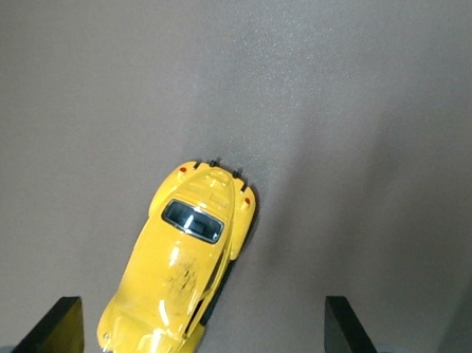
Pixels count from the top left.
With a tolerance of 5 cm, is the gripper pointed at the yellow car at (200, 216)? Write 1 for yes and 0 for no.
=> 1
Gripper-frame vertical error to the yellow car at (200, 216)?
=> 3.2 cm up
